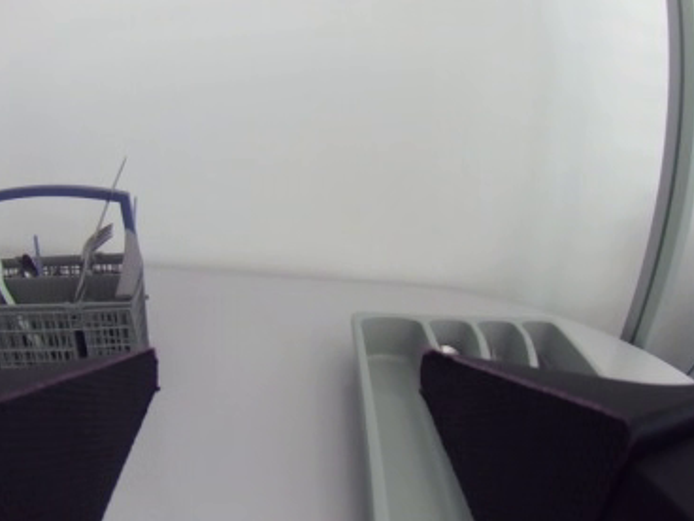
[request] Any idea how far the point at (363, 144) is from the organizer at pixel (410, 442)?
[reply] Measured in 3D, the distance from the point at (363, 144) to the organizer at pixel (410, 442) is 512 millimeters.
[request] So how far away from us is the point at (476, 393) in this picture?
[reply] The point at (476, 393) lies at roughly 80 millimeters from the camera.
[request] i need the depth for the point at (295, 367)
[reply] The photo places the point at (295, 367) at a depth of 498 millimeters.
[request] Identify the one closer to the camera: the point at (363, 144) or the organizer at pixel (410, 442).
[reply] Comparing the point at (363, 144) with the organizer at pixel (410, 442), the nearer to the camera is the organizer at pixel (410, 442).
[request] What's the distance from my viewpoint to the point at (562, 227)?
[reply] The range from the camera to the point at (562, 227) is 799 millimeters.
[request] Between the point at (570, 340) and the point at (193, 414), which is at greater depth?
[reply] When the point at (570, 340) and the point at (193, 414) are compared by camera distance, the farther is the point at (570, 340).
